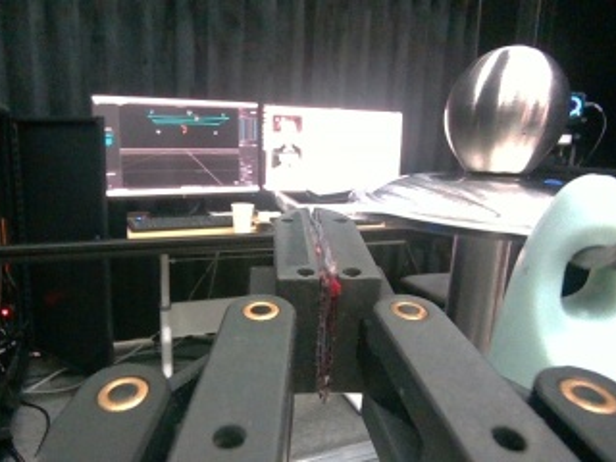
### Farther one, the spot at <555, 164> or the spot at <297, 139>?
spot at <297, 139>

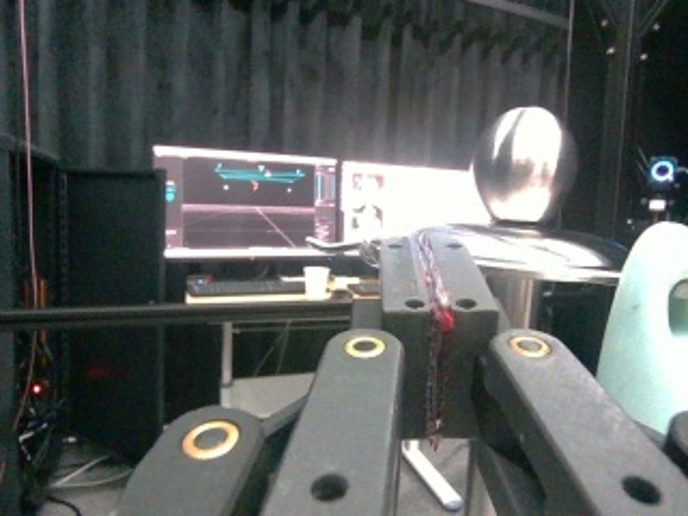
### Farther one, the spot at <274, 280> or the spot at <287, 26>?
spot at <287, 26>

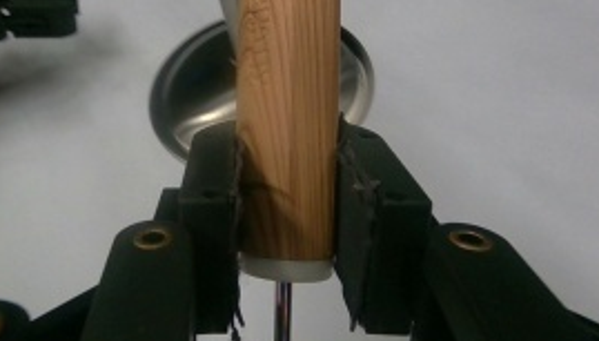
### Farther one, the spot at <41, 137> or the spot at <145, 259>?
spot at <41, 137>

